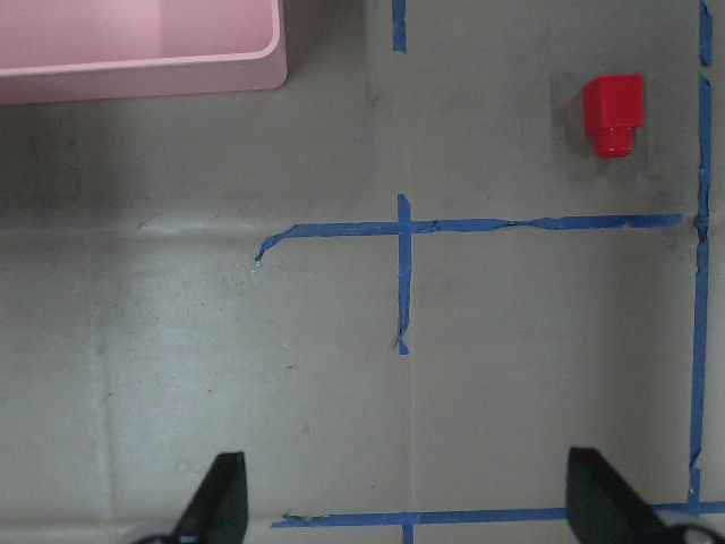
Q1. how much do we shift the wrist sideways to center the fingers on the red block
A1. Best guess: 16.6 cm right.

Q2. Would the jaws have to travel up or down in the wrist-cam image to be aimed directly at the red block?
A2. Up from the camera's view.

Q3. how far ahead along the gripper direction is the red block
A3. About 23.6 cm along the axis.

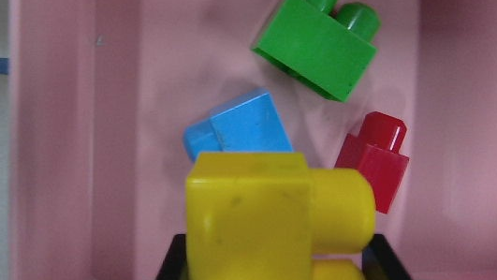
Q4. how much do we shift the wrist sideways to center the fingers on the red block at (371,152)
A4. Best guess: 6.0 cm right.

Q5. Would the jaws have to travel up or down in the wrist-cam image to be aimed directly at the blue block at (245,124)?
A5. Up from the camera's view.

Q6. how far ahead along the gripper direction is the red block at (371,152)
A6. About 10.5 cm along the axis.

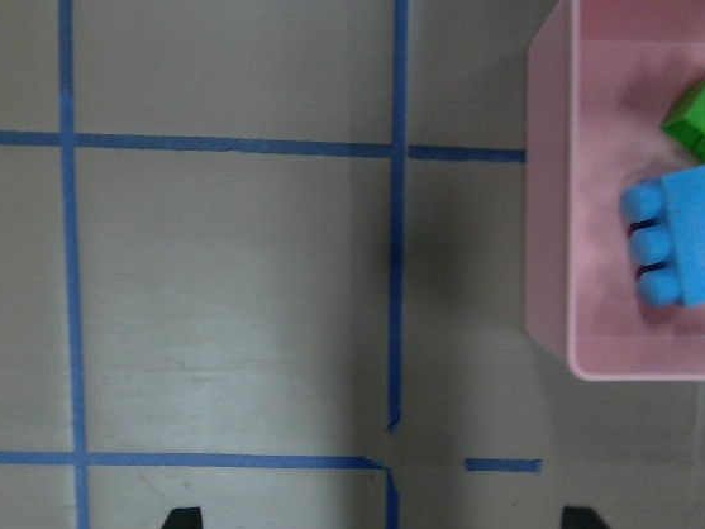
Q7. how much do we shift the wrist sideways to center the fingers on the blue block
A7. Best guess: 22.1 cm right.

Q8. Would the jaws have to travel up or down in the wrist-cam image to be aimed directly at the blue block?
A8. Up from the camera's view.

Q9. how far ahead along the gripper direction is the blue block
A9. About 25.7 cm along the axis.

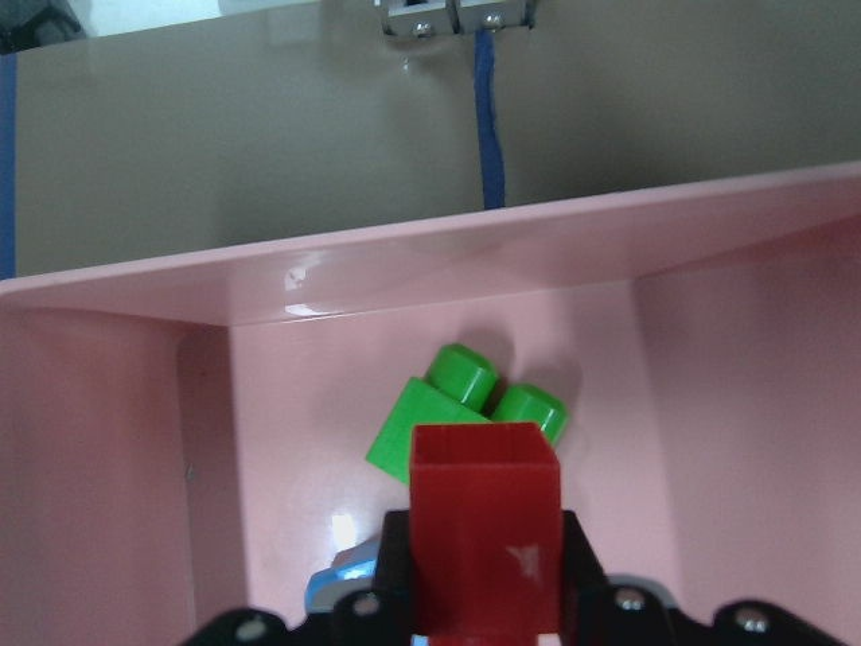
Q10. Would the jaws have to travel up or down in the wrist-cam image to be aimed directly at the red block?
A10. Up from the camera's view.

